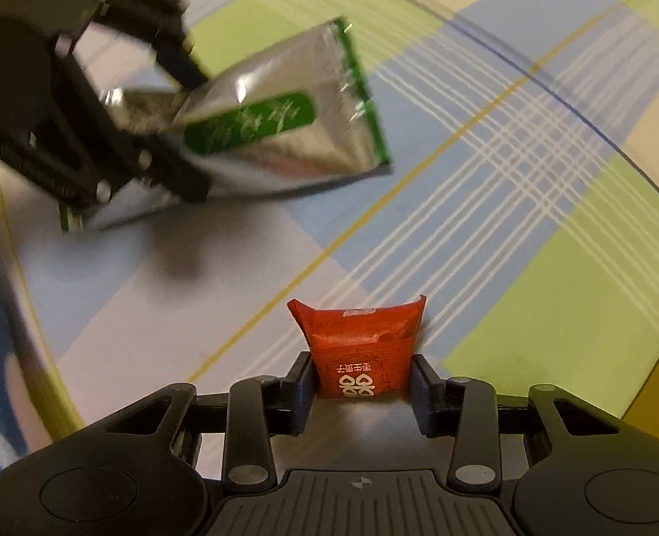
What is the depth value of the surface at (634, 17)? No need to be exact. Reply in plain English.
From the lens, the surface at (634, 17) is about 0.20 m away.
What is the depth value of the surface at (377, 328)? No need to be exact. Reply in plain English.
From the lens, the surface at (377, 328) is about 0.14 m away.
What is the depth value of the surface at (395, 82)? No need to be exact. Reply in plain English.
From the lens, the surface at (395, 82) is about 0.21 m away.
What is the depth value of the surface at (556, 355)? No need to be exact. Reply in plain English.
From the lens, the surface at (556, 355) is about 0.16 m away.
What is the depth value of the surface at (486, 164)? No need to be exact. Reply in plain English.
From the lens, the surface at (486, 164) is about 0.18 m away.
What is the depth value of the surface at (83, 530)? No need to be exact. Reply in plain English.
From the lens, the surface at (83, 530) is about 0.04 m away.
